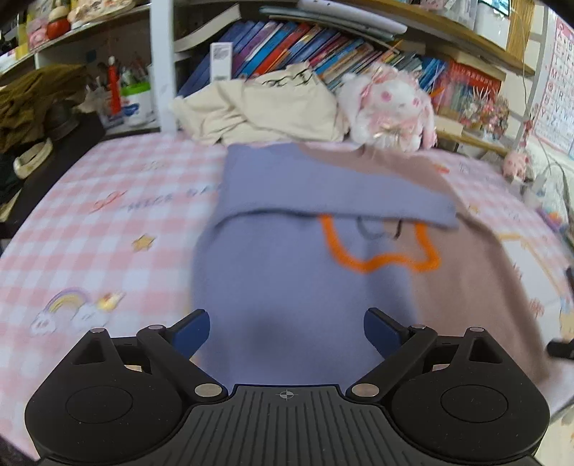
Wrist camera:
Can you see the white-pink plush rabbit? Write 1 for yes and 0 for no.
1
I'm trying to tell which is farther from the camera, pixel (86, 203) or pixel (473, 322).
Pixel (86, 203).
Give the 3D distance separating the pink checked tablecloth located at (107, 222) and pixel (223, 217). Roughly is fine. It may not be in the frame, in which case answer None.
Roughly 16 centimeters.
